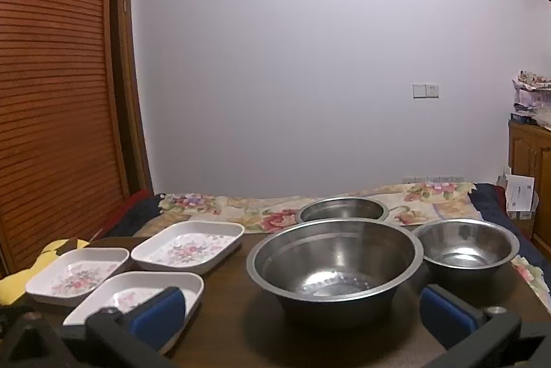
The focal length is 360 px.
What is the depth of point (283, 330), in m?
0.320
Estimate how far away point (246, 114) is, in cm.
222.8
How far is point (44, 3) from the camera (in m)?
0.795
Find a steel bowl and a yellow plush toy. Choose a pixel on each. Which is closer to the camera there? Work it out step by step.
Steel bowl: at (333, 273), depth ≈ 40.4 cm
Yellow plush toy: at (7, 290), depth ≈ 48.8 cm
Depths: 40.4 < 48.8
Answer: steel bowl
